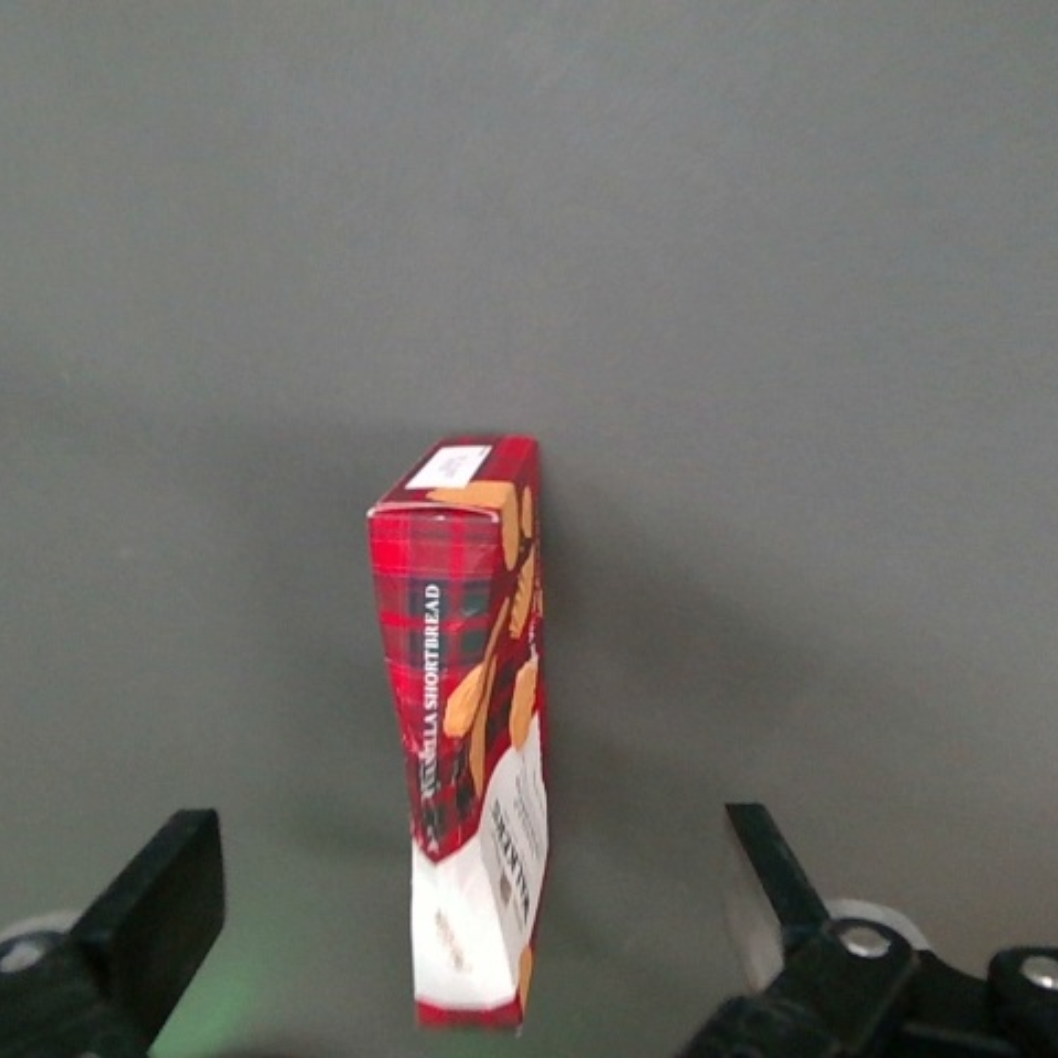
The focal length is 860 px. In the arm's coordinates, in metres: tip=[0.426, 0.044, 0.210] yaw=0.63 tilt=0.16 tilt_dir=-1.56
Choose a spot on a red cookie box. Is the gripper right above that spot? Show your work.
Red cookie box: pixel (468, 662)
Spot straight below the gripper: (535, 543)
Gap right in the picture ≈ -0.017 m
Gap up in the picture ≈ -0.021 m
Picture right, in the arm's axes = (cos(yaw), sin(yaw)) = (cos(0.63), sin(0.63)) = (0.808, 0.589)
Picture up, in the arm's axes = (-sin(yaw), cos(yaw)) = (-0.589, 0.808)
Move = gap right × picture right + gap up × picture up = -0.017 × (0.808, 0.589) + (-0.021) × (-0.589, 0.808) = (-0.001, -0.027) m
New position = tip + move = (0.426, 0.044) + (-0.001, -0.027) = (0.425, 0.017) m
Distance to move = √((-0.001)² + (-0.027)²) = 0.027 m
Lined up (within 0.02 m)? 0.027 ≥ 0.02, so no
